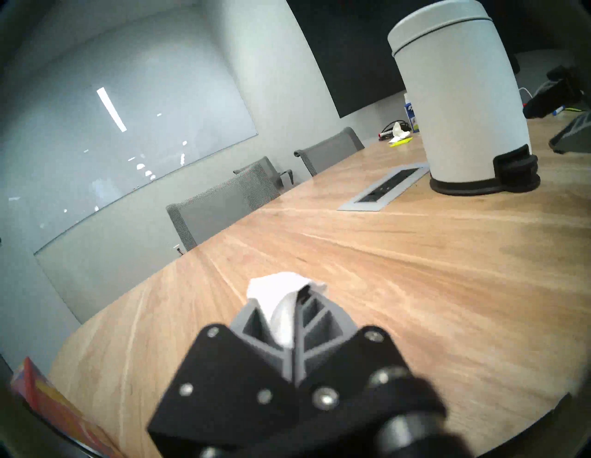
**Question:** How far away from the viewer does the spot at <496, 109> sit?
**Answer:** The camera is 0.8 ft from the spot at <496, 109>.

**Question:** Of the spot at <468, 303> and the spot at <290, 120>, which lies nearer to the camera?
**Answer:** Going with the spot at <468, 303>.

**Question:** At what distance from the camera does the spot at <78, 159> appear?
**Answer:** The depth is 5.9 ft.

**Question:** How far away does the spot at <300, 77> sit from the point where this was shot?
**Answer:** Around 5.5 ft.

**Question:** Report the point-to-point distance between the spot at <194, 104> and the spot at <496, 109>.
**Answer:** Around 8.9 ft.

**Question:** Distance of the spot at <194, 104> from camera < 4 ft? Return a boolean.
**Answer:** False

